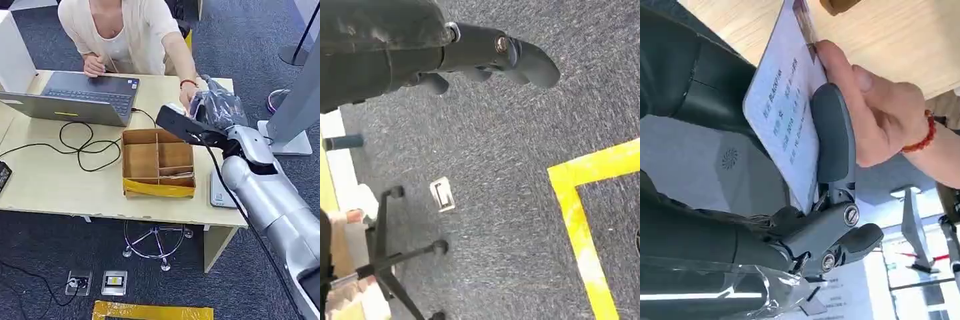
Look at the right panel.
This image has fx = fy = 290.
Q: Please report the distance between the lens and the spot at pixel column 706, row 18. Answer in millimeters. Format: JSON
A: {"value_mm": 371}
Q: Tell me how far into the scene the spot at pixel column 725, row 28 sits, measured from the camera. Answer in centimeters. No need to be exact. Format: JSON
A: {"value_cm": 39}
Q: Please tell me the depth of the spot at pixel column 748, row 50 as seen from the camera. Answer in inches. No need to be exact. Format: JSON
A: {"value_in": 17}
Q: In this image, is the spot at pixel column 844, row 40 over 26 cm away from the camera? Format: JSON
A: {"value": true}
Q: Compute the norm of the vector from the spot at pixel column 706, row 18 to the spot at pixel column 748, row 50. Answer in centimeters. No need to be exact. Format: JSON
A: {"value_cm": 7}
